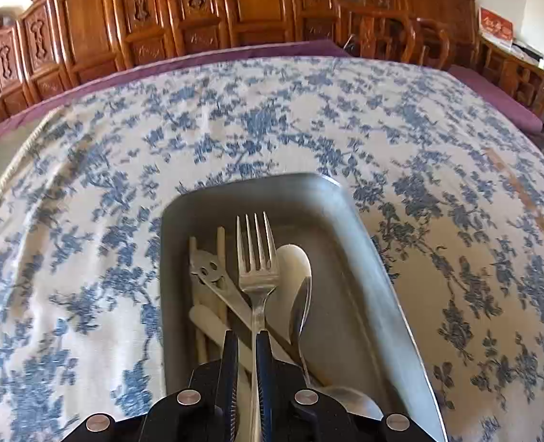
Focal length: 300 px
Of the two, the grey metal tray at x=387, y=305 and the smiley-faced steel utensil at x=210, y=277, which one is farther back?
the smiley-faced steel utensil
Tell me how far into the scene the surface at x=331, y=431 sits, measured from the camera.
approx. 59mm
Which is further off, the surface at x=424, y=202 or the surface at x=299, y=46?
the surface at x=299, y=46
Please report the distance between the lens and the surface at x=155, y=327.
approx. 183mm
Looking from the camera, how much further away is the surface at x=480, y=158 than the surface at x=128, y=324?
approx. 155mm
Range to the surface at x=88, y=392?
approx. 146mm
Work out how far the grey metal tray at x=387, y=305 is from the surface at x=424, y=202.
approx. 160mm
